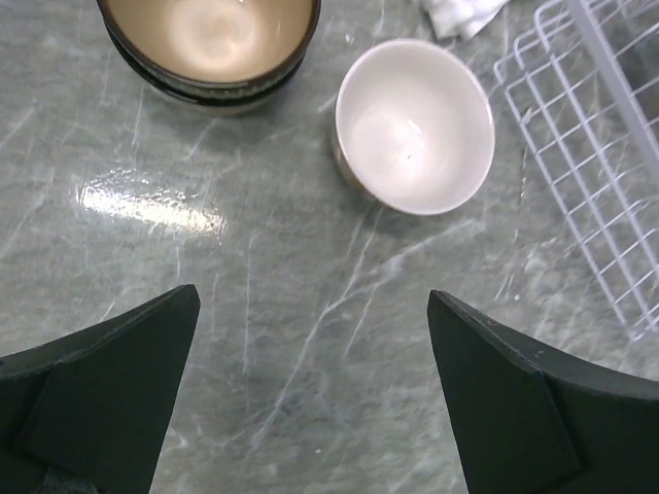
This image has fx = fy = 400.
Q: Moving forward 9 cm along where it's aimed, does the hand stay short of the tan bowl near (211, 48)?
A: yes
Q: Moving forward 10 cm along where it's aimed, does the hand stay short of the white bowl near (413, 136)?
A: yes
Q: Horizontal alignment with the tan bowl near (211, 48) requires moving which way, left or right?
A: left
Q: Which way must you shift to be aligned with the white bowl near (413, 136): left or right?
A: right
